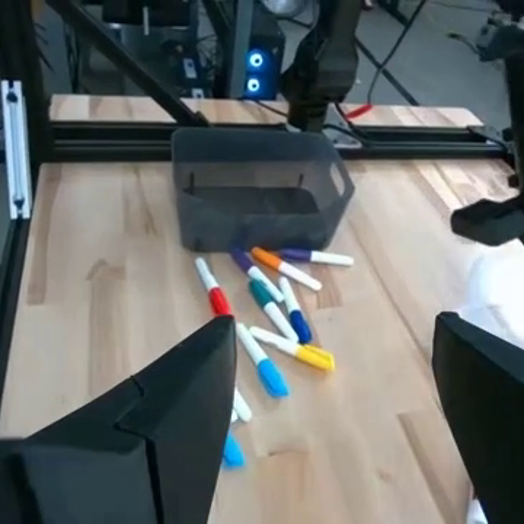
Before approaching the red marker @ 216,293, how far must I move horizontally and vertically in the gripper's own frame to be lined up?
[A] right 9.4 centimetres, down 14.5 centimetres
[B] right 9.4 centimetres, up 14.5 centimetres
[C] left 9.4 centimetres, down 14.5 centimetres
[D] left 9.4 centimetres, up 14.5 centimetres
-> C
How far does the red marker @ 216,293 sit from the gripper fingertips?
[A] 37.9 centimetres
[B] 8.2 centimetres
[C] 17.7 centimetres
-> A
